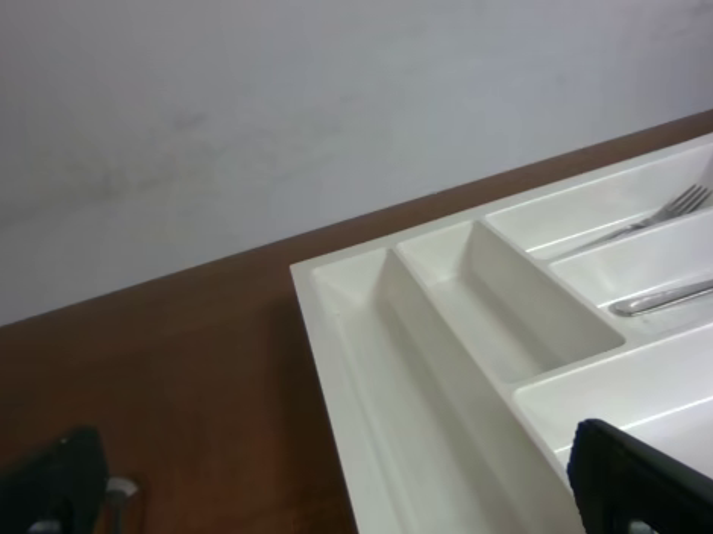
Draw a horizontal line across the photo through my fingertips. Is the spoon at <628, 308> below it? no
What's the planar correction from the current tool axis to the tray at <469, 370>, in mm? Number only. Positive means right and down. [76, 107]
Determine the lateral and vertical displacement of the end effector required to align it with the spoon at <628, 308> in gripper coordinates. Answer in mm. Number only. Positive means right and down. [215, 112]
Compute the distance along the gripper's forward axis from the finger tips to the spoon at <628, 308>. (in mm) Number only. 247
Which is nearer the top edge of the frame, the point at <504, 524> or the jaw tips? the jaw tips
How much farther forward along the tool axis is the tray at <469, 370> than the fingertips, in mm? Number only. 166
